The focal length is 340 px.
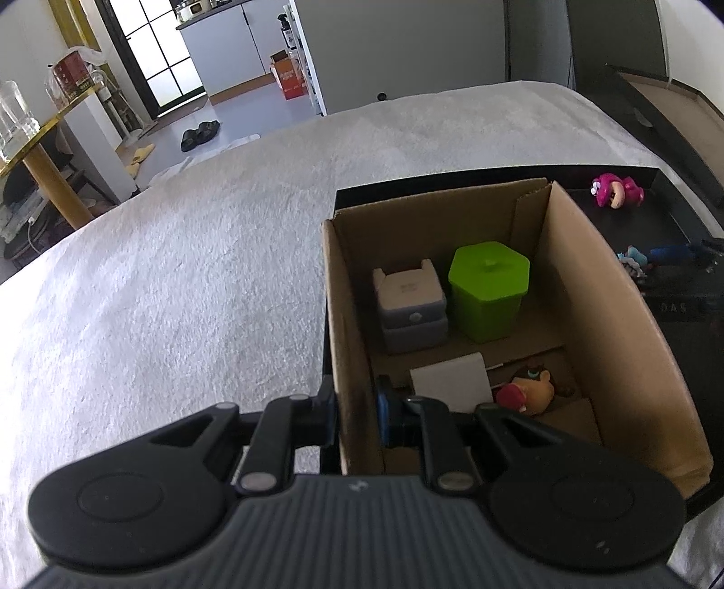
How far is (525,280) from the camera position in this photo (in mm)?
179

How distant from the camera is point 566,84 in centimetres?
88.6

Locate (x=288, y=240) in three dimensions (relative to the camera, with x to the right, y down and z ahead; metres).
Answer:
(-0.069, -0.062, 0.332)

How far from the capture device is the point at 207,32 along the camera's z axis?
157.9 cm

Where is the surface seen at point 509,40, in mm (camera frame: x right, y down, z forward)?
(690, -1178, 1058)

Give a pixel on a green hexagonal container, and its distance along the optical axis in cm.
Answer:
[489, 288], 18.3 cm

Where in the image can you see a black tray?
(679, 335)

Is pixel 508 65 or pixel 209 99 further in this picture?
pixel 209 99

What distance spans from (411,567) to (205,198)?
18.98 inches

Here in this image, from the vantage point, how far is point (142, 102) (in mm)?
2123

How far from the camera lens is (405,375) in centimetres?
21.1

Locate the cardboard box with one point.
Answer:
[602,290]

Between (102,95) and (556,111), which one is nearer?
(556,111)

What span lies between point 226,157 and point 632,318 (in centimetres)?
55.4

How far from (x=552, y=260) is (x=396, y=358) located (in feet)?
0.401

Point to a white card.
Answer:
(450,383)

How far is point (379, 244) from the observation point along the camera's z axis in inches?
7.81

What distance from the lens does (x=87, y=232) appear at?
1.575 ft

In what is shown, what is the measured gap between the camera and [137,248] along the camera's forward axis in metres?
0.398

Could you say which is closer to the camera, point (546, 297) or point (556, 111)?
point (546, 297)

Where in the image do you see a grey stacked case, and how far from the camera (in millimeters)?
(410, 311), 192 millimeters

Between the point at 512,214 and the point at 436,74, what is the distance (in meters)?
1.412
